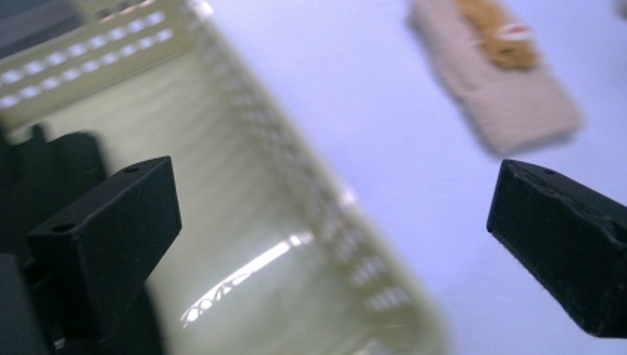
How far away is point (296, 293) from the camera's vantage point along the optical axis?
19.3 cm

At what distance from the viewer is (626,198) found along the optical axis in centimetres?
22.6

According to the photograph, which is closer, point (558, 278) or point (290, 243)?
point (558, 278)

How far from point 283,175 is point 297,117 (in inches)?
2.71

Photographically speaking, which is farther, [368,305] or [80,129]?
[80,129]

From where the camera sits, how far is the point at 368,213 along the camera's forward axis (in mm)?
219

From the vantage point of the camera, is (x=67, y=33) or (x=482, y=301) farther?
(x=67, y=33)

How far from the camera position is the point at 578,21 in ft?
0.983

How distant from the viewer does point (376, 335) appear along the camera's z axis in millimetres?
184

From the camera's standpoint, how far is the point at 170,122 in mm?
245

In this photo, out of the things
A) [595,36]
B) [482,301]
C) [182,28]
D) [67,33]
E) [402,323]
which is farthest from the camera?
[595,36]

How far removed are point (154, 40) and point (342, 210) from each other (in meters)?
0.220

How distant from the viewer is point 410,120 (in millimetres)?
252

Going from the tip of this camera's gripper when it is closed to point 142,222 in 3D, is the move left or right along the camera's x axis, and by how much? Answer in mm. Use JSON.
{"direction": "left", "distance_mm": 42}

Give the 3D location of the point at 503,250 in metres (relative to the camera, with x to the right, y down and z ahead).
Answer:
(0.125, 0.048, 0.210)

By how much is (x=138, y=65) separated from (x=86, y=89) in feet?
0.141

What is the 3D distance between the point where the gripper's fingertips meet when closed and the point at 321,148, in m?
0.133

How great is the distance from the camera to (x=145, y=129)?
24.2 cm

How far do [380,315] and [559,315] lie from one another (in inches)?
4.65

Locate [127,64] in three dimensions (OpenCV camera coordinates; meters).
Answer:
(-0.149, -0.091, 0.255)

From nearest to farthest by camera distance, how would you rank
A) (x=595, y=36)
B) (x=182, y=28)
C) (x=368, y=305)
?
(x=368, y=305)
(x=182, y=28)
(x=595, y=36)

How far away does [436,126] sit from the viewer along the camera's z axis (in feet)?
0.821

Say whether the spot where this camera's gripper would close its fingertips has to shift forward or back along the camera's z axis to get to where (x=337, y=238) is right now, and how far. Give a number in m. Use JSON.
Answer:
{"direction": "forward", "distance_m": 0.056}

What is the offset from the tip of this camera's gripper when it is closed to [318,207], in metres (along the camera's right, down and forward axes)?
(-0.002, 0.020, 0.059)

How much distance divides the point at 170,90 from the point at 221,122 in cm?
5.3

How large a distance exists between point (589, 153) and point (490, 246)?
11.6 centimetres

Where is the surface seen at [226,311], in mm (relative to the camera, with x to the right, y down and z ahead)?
(-51, 78, 188)
